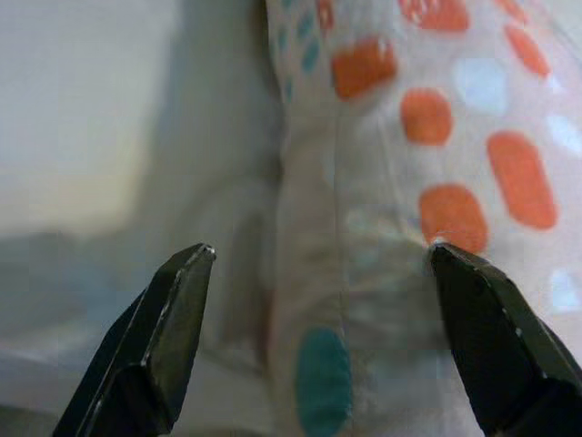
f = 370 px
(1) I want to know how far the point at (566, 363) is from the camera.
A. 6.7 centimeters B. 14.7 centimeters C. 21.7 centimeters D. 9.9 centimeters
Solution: A
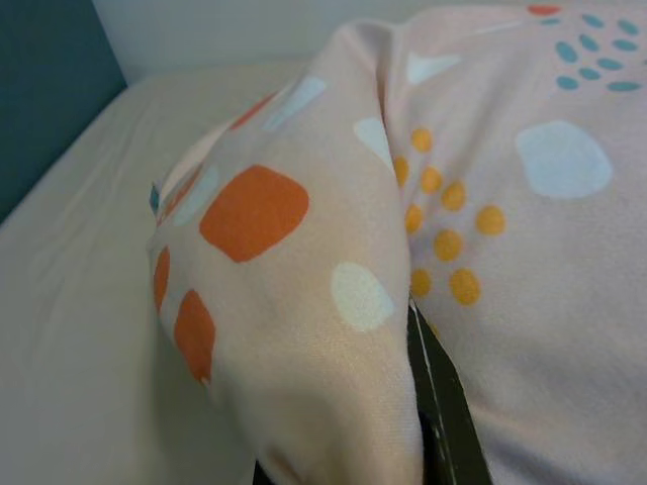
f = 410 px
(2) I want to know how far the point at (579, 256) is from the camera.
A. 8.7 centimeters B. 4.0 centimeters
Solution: A
